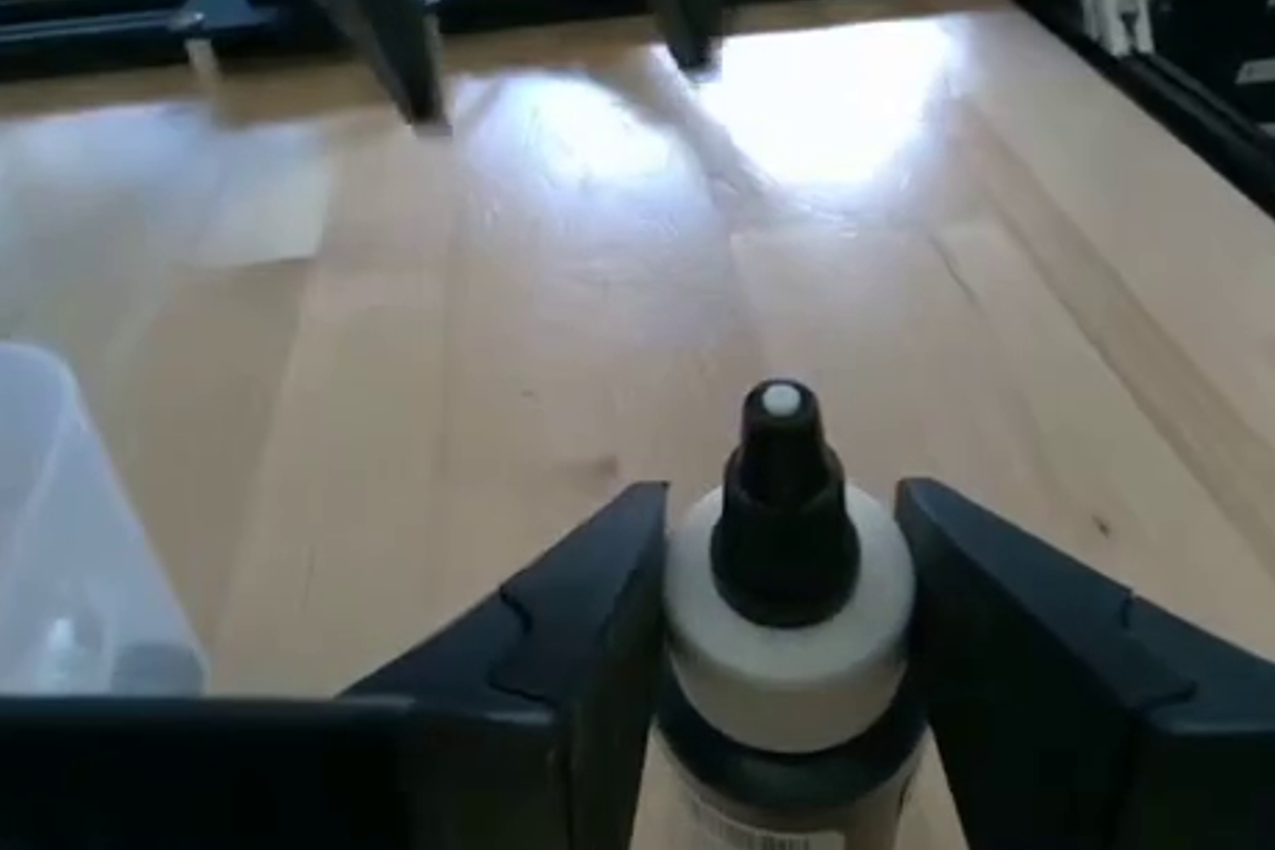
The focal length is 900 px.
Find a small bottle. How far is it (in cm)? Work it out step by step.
Location: (793, 718)
Edges: (668, 619), (909, 619)
Span in the image = 909 − 668 = 241 px
Physical span ≈ 2.3 cm
Depth = focal length × physical span ÷ span in the image = 900 × 2.3 ÷ 241 = 8.6 cm
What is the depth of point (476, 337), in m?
0.276
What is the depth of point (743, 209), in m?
0.325
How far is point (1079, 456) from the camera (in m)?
0.229
